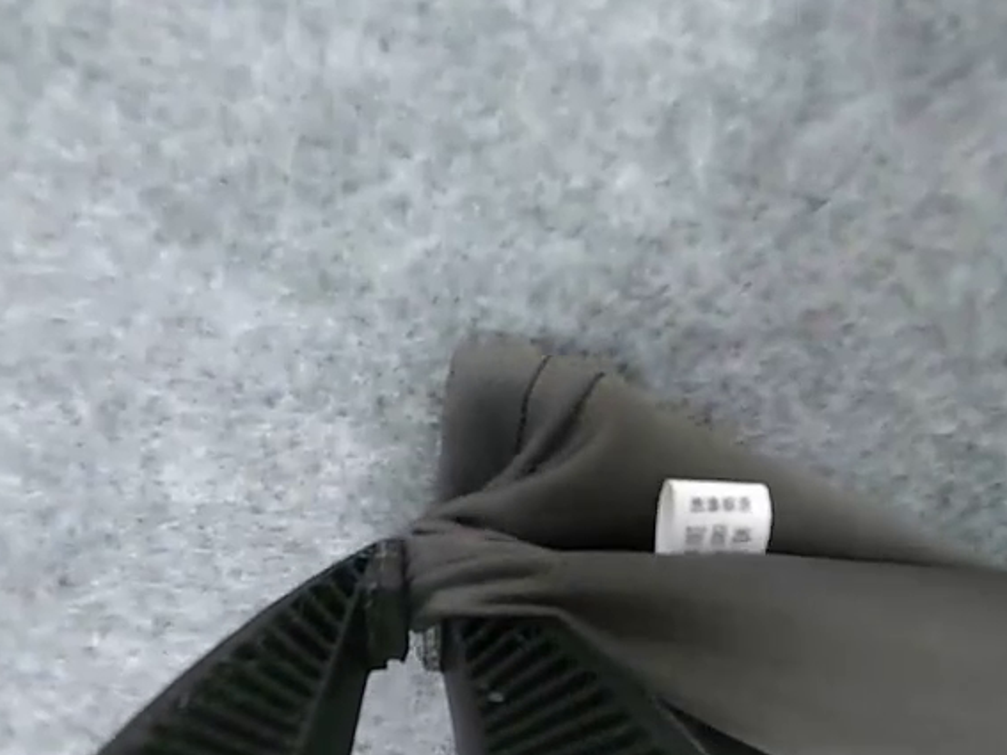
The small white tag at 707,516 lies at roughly 11 cm from the camera.
